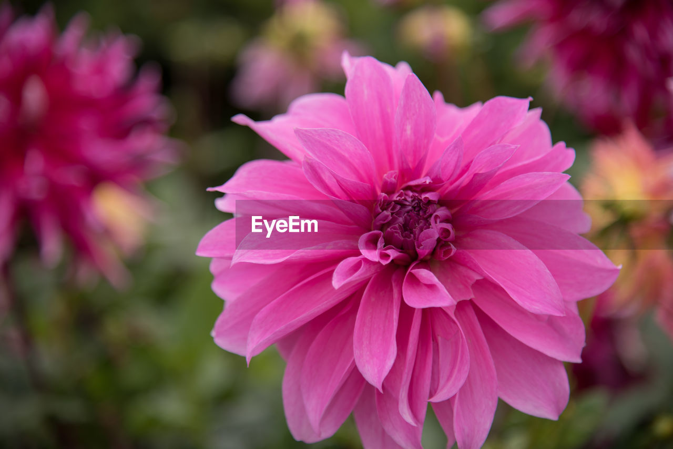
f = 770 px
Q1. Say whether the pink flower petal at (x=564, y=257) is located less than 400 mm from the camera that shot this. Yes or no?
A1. Yes

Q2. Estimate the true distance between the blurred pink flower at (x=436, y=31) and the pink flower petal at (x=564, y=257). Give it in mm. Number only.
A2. 213

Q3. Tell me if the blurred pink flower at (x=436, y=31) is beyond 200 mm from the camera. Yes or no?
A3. Yes

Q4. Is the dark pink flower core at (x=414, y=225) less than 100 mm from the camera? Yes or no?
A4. No

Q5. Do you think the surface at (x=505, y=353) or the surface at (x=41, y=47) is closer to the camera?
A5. surface at (x=505, y=353)

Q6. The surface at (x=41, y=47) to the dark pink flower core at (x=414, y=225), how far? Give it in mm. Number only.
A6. 241

